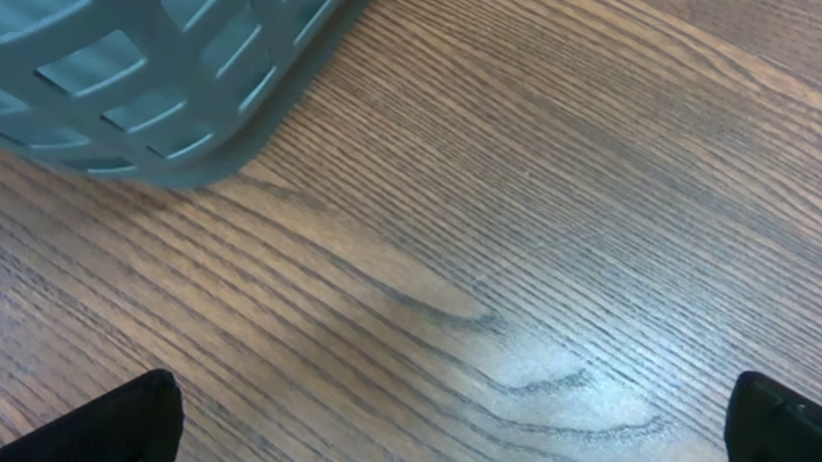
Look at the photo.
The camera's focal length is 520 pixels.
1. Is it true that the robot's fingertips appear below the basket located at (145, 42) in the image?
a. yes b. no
a. yes
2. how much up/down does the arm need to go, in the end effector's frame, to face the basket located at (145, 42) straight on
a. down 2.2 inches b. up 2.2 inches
b. up 2.2 inches
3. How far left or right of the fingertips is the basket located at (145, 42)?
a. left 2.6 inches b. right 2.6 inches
a. left 2.6 inches
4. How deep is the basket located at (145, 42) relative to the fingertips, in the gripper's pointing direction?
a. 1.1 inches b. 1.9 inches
b. 1.9 inches
